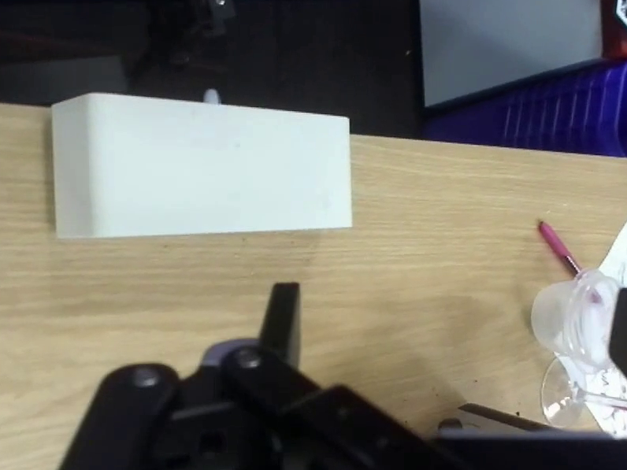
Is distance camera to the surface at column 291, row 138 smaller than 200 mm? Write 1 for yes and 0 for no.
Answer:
0
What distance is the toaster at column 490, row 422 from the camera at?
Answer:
457 mm
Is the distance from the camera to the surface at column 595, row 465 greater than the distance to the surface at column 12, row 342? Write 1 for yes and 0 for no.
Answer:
0
